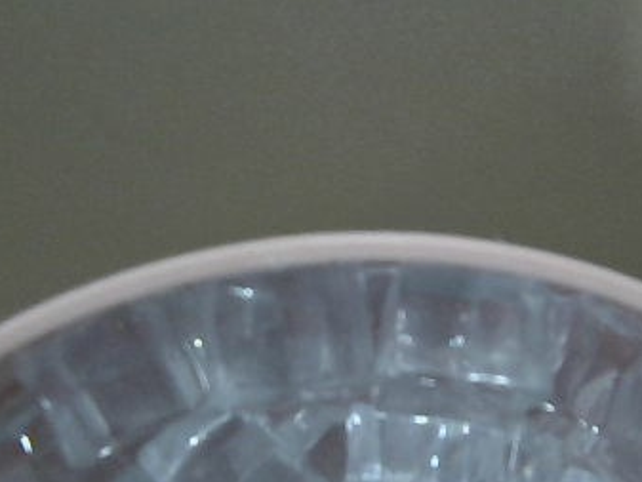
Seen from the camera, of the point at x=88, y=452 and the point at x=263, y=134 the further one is the point at x=263, y=134.
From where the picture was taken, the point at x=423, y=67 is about 20.3 centimetres away.
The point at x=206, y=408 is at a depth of 14.8 centimetres.
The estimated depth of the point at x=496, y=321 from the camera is 14.9 centimetres.
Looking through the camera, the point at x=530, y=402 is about 15.5 centimetres away.
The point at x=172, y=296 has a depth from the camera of 13.7 centimetres.
